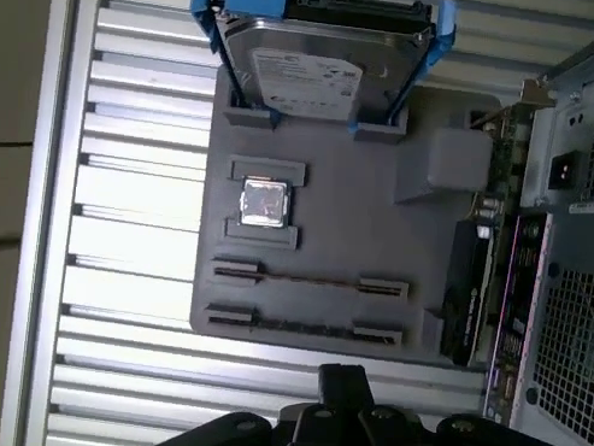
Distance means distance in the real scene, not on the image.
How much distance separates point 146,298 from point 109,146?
0.120 m

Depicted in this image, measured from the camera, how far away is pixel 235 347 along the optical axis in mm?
366

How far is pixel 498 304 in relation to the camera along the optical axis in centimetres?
36.0

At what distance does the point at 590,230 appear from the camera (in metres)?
0.263

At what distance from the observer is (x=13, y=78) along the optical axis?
3.713ft

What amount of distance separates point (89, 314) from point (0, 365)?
3.189 feet

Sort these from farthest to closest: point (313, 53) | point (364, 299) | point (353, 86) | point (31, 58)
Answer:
point (31, 58)
point (364, 299)
point (353, 86)
point (313, 53)

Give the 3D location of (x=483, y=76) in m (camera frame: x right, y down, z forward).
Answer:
(0.143, -0.112, 0.366)

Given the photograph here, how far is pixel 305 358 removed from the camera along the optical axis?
365 millimetres

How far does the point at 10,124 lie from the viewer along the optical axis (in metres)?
1.128

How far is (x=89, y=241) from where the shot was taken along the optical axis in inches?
14.51

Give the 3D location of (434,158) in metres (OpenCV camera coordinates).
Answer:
(0.065, -0.030, 0.226)

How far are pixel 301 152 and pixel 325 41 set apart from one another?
0.455 feet

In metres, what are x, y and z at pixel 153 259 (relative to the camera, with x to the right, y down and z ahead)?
(-0.110, 0.029, 0.368)

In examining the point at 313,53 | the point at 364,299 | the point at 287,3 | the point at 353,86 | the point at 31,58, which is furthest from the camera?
the point at 31,58

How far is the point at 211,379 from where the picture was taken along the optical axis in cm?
36.7

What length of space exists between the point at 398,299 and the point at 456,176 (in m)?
0.139

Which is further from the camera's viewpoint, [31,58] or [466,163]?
[31,58]

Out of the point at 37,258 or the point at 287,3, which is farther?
the point at 37,258

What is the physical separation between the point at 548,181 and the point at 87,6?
1.209ft

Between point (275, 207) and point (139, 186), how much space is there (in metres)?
0.108

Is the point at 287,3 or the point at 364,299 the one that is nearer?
the point at 287,3

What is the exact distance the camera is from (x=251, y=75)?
27.9 cm
